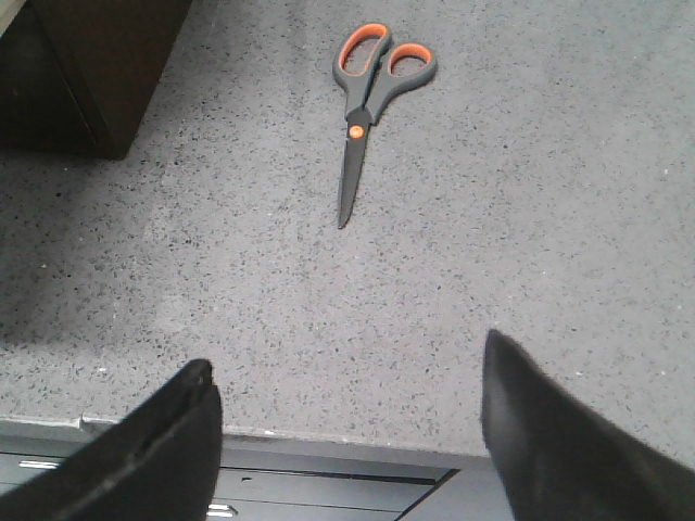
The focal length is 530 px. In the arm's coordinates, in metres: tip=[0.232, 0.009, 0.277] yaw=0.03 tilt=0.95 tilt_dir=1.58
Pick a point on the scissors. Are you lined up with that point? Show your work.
Scissors: pixel (370, 91)
Going straight down, the gripper lands at: (348, 514)
Error right in the picture ≈ 0.021 m
Error up in the picture ≈ 0.286 m
Picture right, in the arm's axes = (cos(yaw), sin(yaw)) = (cos(0.03), sin(0.03)) = (1.000, 0.030)
Picture up, in the arm's axes = (-sin(yaw), cos(yaw)) = (-0.030, 1.000)
Move = error right × picture right + error up × picture up = 0.021 × (1.000, 0.030) + 0.286 × (-0.030, 1.000) = (0.012, 0.287) m
Goal = tip + move = (0.232, 0.009) + (0.012, 0.287) = (0.244, 0.296) m
Distance to move = √(0.012² + 0.287²) = 0.287 m
Lined up (within 0.02 m)? 0.287 ≥ 0.02, so no
